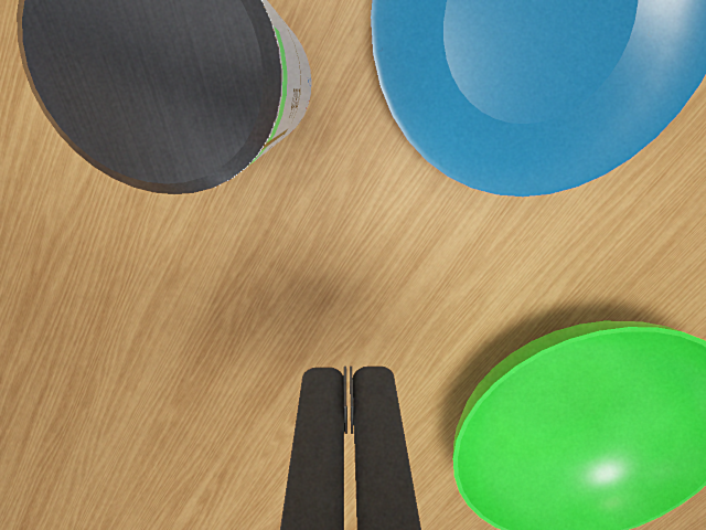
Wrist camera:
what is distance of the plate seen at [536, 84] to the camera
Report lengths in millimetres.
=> ~211 mm
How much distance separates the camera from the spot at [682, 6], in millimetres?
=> ~192 mm
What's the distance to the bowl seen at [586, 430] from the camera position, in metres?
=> ~0.313 m
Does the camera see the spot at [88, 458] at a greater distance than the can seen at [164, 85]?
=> Yes
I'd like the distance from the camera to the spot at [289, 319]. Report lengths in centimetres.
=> ~27.0 cm
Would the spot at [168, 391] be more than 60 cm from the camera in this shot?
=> No
